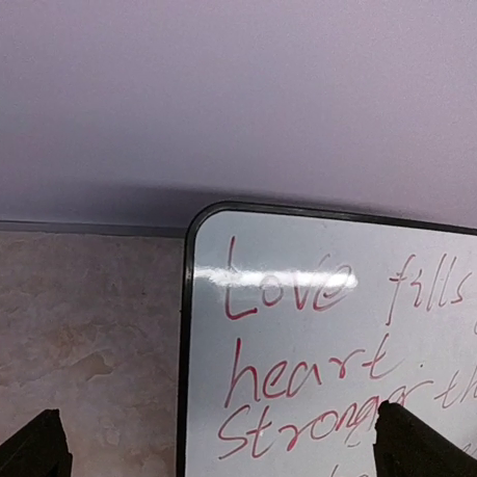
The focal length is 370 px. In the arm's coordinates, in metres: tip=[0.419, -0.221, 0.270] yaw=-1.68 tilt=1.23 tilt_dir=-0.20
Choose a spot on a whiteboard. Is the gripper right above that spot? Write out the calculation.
Whiteboard: at (322, 316)
Spot straight below the gripper: below the image
Gap right in the image ≈ 0.089 m
Gap up in the image ≈ 0.100 m
Image right, in the arm's axes = (cos(yaw), sin(yaw)) = (cos(-1.68), sin(-1.68)) = (-0.109, -0.994)
Image up, in the arm's axes = (-sin(yaw), cos(yaw)) = (0.994, -0.109)
Move = gap right * image right + gap up * image up = 0.089 * (-0.109, -0.994) + 0.100 * (0.994, -0.109) = (0.090, -0.099) m
New position = tip + move = (0.419, -0.221) + (0.090, -0.099) = (0.509, -0.320) m
Length of the move = sqrt(0.090^2 + (-0.099)^2) = 0.134 m
Lined up (within 0.02 m)? 0.134 >= 0.02, so no
